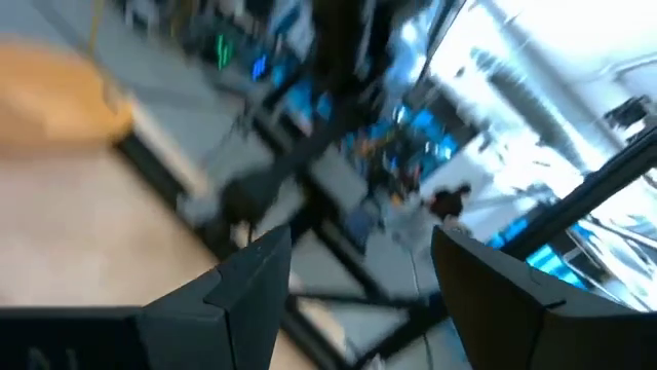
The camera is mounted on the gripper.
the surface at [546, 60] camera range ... 307cm
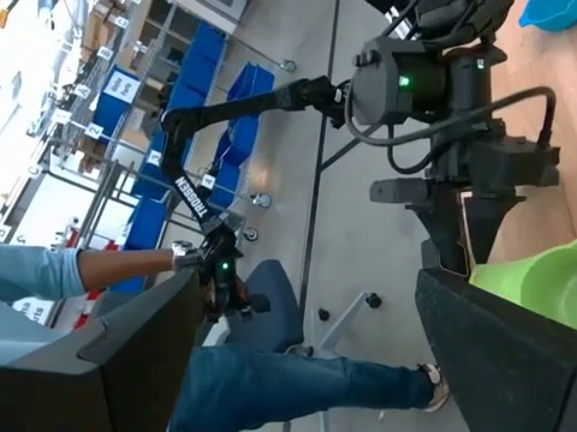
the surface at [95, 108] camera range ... 288cm
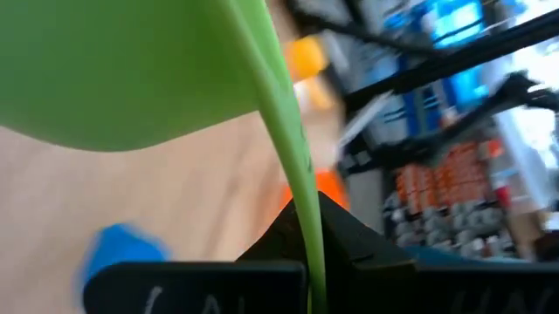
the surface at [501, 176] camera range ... 319cm
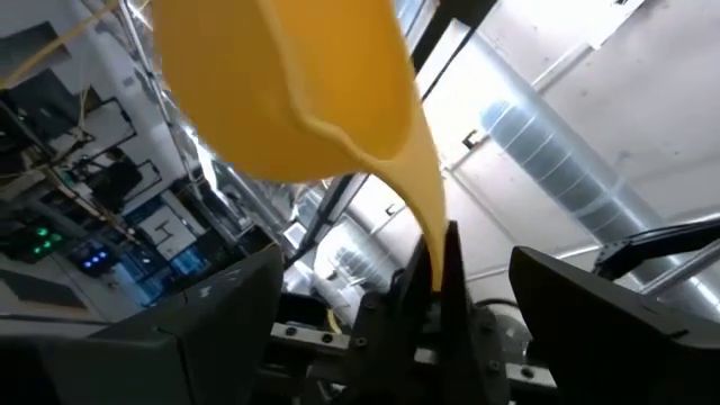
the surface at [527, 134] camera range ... 162cm
